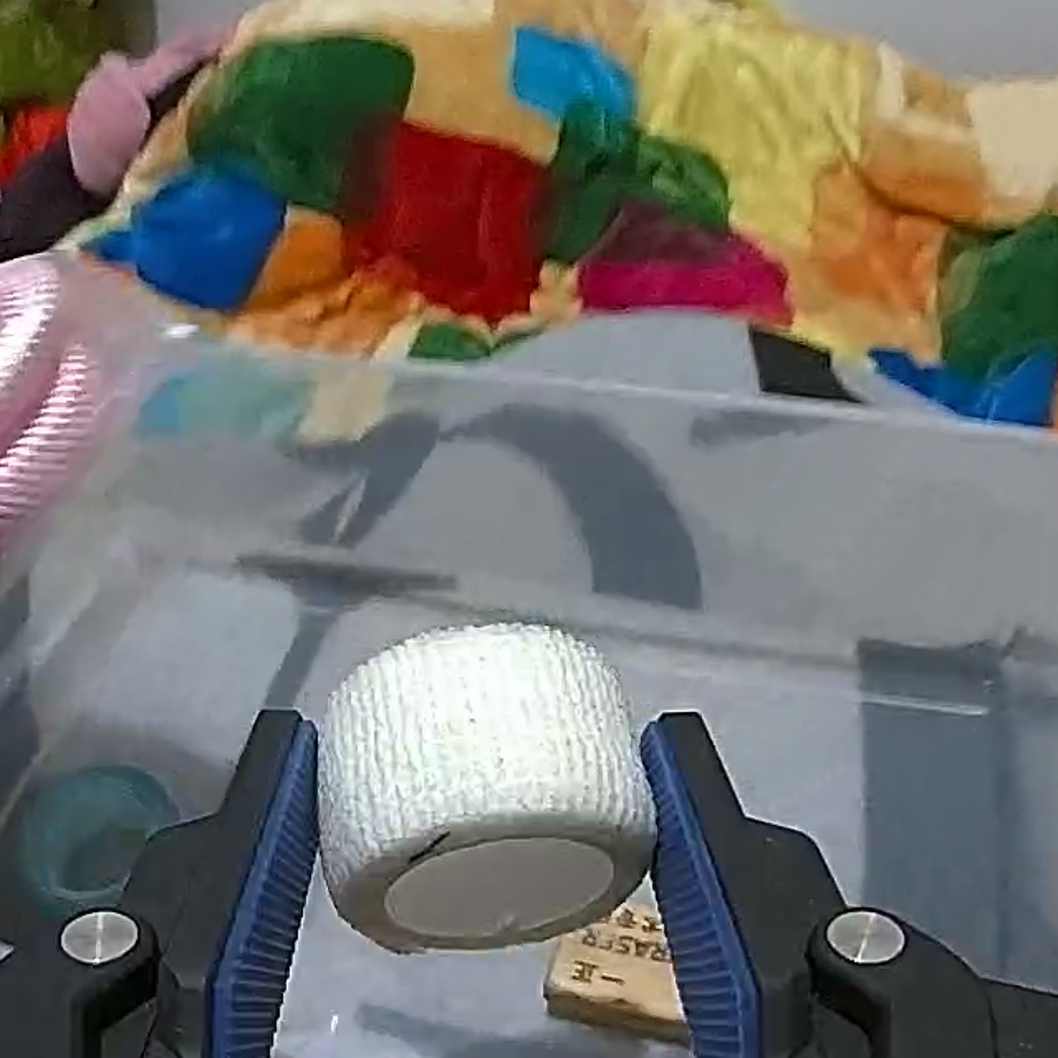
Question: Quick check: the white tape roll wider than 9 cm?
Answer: nope

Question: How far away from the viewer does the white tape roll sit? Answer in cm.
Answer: 9.7

